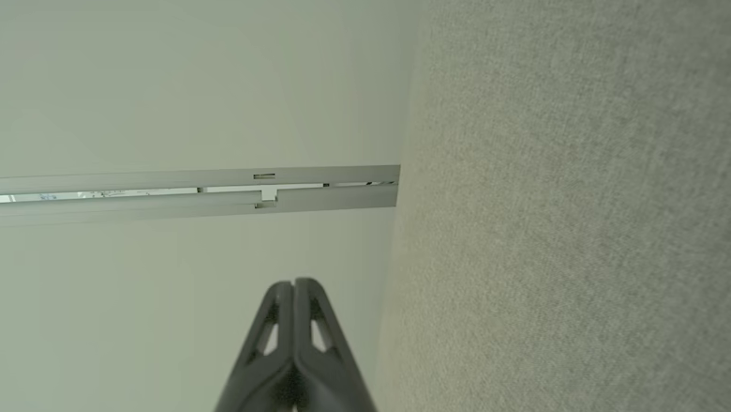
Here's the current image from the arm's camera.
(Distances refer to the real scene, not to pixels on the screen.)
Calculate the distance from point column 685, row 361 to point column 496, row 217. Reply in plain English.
They're about 11.4 centimetres apart.
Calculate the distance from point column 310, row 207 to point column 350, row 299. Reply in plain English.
They're about 20.5 centimetres apart.
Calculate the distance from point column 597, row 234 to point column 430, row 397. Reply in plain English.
They're about 20.3 centimetres apart.
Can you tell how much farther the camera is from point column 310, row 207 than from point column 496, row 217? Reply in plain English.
Approximately 51.1 centimetres.
